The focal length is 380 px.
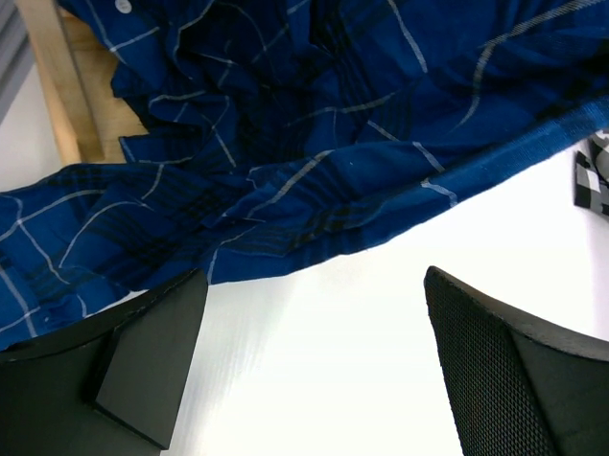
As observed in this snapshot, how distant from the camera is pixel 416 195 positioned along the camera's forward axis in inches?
5.85

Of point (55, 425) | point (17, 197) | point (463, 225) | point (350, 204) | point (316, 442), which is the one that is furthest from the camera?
point (463, 225)

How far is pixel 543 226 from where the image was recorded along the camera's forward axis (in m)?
0.553

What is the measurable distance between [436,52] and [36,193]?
0.310m

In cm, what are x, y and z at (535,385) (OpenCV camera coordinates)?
(4.5, 3.1, 7.2)

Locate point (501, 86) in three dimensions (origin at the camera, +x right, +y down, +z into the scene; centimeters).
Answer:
(7.7, -5.6, 14.5)

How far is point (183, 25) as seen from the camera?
28.1cm

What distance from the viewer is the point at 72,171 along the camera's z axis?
0.300m

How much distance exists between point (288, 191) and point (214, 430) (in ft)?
0.829

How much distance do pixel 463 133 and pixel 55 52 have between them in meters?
0.243

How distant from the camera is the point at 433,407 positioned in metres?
0.415

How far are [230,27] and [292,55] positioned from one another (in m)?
0.090

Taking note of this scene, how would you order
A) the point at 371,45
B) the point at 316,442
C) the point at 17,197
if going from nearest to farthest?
1. the point at 371,45
2. the point at 17,197
3. the point at 316,442

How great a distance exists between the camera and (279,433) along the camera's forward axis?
14.07 inches

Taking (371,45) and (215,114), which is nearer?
(371,45)

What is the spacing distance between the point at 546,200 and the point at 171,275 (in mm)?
580

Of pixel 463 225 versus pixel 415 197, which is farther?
pixel 463 225

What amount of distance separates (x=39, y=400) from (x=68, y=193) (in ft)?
0.929

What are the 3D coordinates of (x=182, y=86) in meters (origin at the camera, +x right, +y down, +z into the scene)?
(-0.115, -0.133, 0.352)

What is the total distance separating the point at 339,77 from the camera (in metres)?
0.253

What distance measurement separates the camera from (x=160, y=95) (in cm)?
34.7

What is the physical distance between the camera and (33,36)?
219mm
